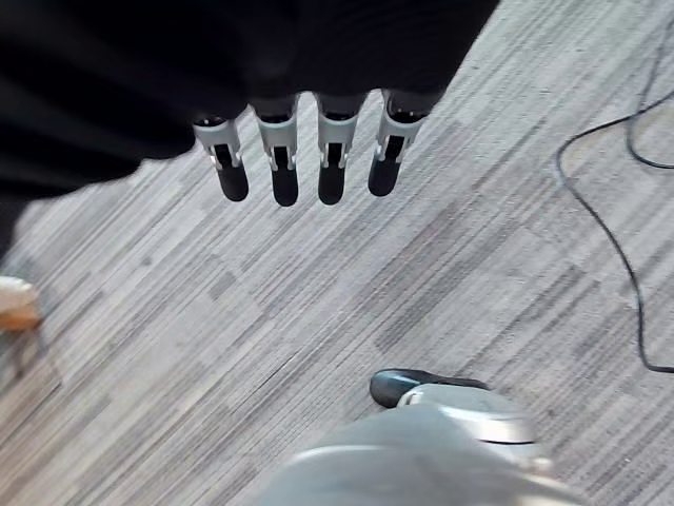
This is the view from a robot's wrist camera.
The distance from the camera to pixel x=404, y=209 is 23.6 in.
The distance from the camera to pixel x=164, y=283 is 26.9 in.
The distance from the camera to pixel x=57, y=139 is 2.8 in.
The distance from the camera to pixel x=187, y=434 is 25.4 in.
